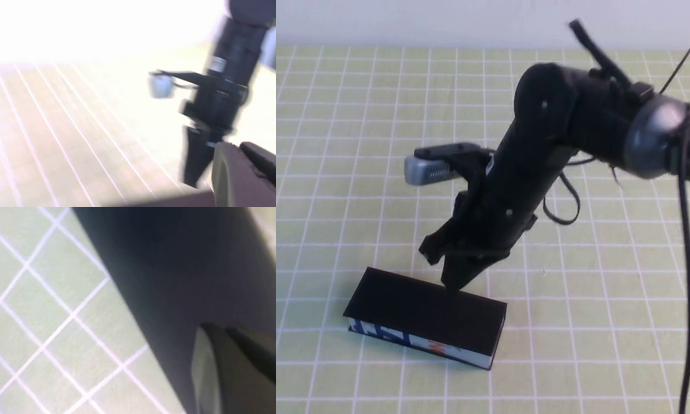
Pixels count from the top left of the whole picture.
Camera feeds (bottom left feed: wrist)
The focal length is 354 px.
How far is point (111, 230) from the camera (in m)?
0.21
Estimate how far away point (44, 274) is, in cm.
24.2
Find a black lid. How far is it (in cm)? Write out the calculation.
Location: (164, 250)
Opposite edges: (114, 281), (246, 207)
Span in the image = √((246 − 114)² + (281 − 207)²) = 151 px
Physical span ≈ 8.3 cm
Depth = focal length × physical span / span in the image = 354 × 8.3 / 151 = 19.5 cm
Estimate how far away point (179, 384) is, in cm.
22.2
